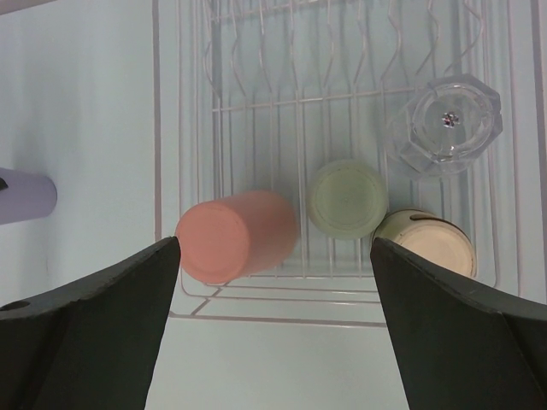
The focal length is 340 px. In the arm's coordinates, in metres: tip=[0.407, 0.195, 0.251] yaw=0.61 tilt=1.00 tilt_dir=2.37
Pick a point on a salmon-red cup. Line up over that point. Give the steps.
Salmon-red cup: pixel (240, 235)
Spot straight below the gripper: (337, 237)
Offset right in the image ≈ -0.050 m
Offset up in the image ≈ 0.004 m
Image right, in the arm's axes = (cos(yaw), sin(yaw)) = (cos(0.61), sin(0.61)) = (0.820, 0.573)
Image up, in the arm's axes = (-sin(yaw), cos(yaw)) = (-0.573, 0.820)
Move = offset right × image right + offset up × image up = -0.050 × (0.820, 0.573) + 0.004 × (-0.573, 0.820) = (-0.043, -0.025) m
Goal = tip + move = (0.407, 0.195) + (-0.043, -0.025) = (0.364, 0.170) m
Distance to move = √((-0.043)² + (-0.025)²) = 0.050 m
Lined up to begin with (within 0.02 m)? 0.050 ≥ 0.02, so no
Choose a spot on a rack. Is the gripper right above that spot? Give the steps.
Rack: pixel (293, 85)
Spot straight below the gripper: (337, 237)
Offset right in the image ≈ -0.044 m
Offset up in the image ≈ 0.174 m
Image right, in the arm's axes = (cos(yaw), sin(yaw)) = (cos(0.61), sin(0.61)) = (0.820, 0.573)
Image up, in the arm's axes = (-sin(yaw), cos(yaw)) = (-0.573, 0.820)
Move = offset right × image right + offset up × image up = -0.044 × (0.820, 0.573) + 0.174 × (-0.573, 0.820) = (-0.136, 0.117) m
Goal = tip + move = (0.407, 0.195) + (-0.136, 0.117) = (0.271, 0.312) m
Distance to move = √((-0.136)² + 0.117²) = 0.179 m
Lined up (within 0.02 m)? 0.179 ≥ 0.02, so no
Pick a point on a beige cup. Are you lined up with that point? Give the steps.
Beige cup: pixel (428, 235)
Spot straight below the gripper: (337, 237)
Offset right in the image ≈ 0.080 m
Offset up in the image ≈ 0.003 m
Image right, in the arm's axes = (cos(yaw), sin(yaw)) = (cos(0.61), sin(0.61)) = (0.820, 0.573)
Image up, in the arm's axes = (-sin(yaw), cos(yaw)) = (-0.573, 0.820)
Move = offset right × image right + offset up × image up = 0.080 × (0.820, 0.573) + 0.003 × (-0.573, 0.820) = (0.064, 0.048) m
Goal = tip + move = (0.407, 0.195) + (0.064, 0.048) = (0.471, 0.243) m
Distance to move = √(0.064² + 0.048²) = 0.080 m
Lined up (within 0.02 m)? 0.080 ≥ 0.02, so no
